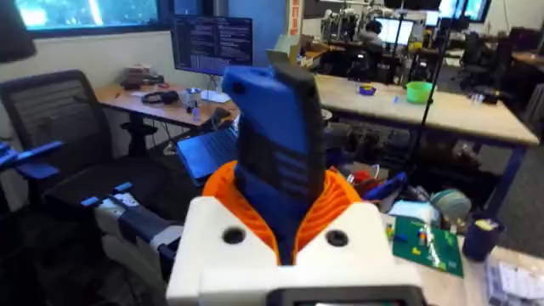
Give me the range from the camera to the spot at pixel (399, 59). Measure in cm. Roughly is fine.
489 centimeters, roughly.

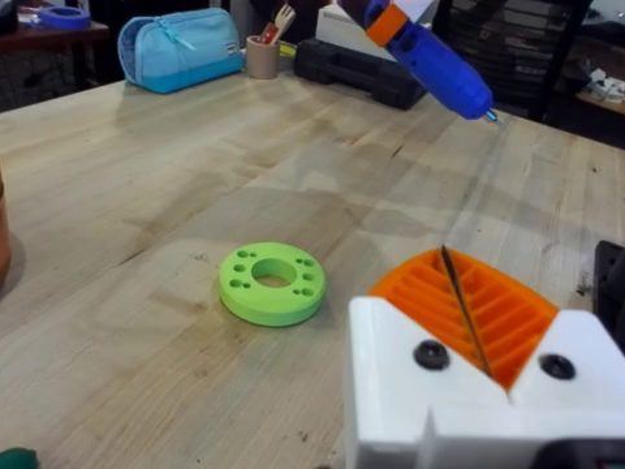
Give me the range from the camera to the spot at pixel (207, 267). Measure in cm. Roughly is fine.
43 centimeters, roughly.

